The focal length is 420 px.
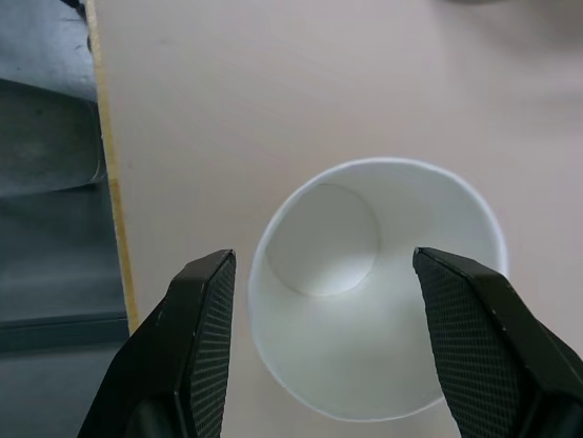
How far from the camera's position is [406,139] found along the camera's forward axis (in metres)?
0.205

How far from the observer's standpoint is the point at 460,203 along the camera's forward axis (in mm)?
127

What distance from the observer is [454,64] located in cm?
20.2

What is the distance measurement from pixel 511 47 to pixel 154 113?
0.575 feet

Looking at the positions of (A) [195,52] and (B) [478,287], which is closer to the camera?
(B) [478,287]

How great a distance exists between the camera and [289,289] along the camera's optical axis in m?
0.204

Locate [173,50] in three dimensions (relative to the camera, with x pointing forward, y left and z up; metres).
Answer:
(0.187, 0.054, 0.077)

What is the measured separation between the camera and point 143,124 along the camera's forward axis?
0.191 meters

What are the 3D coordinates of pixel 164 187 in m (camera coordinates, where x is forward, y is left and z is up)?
(0.196, 0.060, 0.015)

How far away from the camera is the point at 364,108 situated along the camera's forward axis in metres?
0.201

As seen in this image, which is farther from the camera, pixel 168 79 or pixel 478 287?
pixel 168 79

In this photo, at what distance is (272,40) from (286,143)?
48 millimetres

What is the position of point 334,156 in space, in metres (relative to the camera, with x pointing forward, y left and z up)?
(0.202, -0.021, 0.030)

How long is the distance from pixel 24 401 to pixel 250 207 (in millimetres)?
956

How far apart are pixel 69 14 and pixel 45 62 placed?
11.2 centimetres

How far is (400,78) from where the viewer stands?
0.201m

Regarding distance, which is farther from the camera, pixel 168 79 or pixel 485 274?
pixel 168 79

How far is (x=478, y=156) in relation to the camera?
210 millimetres

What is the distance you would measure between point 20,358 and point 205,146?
90.9cm

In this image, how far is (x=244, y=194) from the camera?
0.656 feet

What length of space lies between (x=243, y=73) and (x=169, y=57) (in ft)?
0.112
